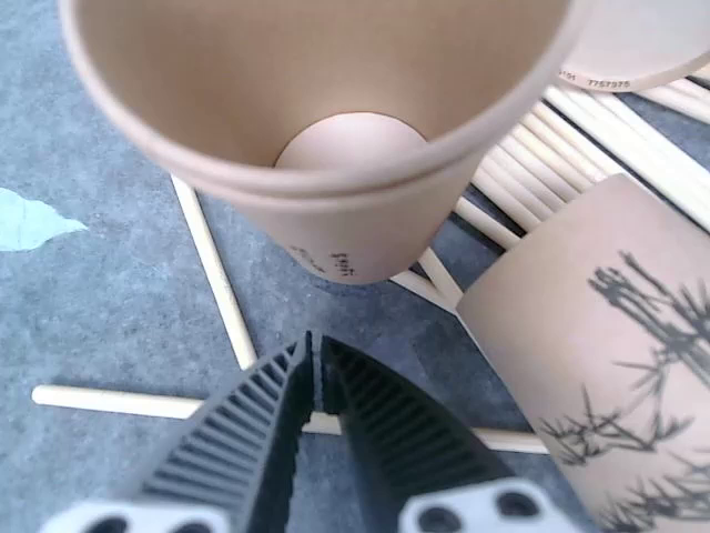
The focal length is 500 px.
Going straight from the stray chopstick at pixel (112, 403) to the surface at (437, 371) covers 104 mm.
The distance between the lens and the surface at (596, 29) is 151 mm.
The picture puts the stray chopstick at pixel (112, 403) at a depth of 162 mm.
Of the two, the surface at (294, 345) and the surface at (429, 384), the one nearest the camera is the surface at (294, 345).
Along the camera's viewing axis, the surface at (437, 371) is 158 mm out.
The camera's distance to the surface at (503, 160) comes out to 165 mm.
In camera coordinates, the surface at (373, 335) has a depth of 159 mm.
